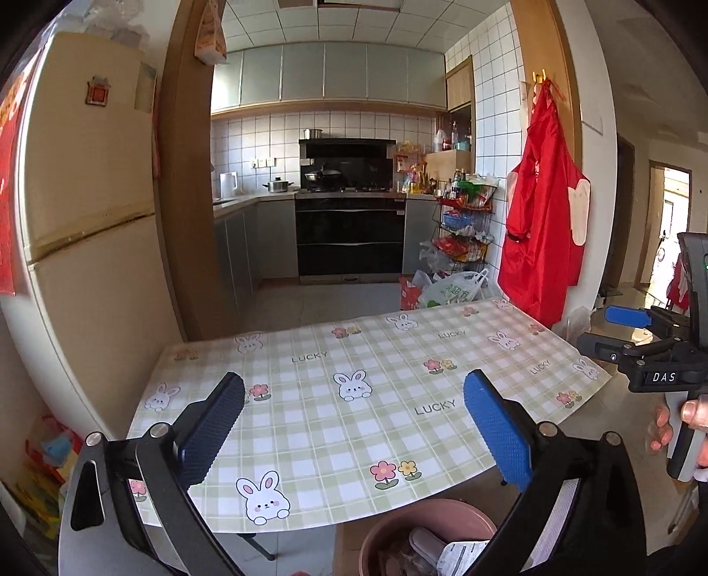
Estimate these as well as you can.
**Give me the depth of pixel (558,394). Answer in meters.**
I'd estimate 0.49 m.

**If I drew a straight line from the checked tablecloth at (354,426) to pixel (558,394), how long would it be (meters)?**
Straight line: 0.49 m.

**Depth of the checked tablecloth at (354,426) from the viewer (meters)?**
0.47 m from the camera.

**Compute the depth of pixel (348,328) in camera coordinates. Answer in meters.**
Its depth is about 0.80 m.

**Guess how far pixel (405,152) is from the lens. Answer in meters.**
Close to 2.41 m.

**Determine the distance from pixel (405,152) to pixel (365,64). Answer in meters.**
~0.98 m

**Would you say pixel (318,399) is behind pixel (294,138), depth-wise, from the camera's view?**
No.

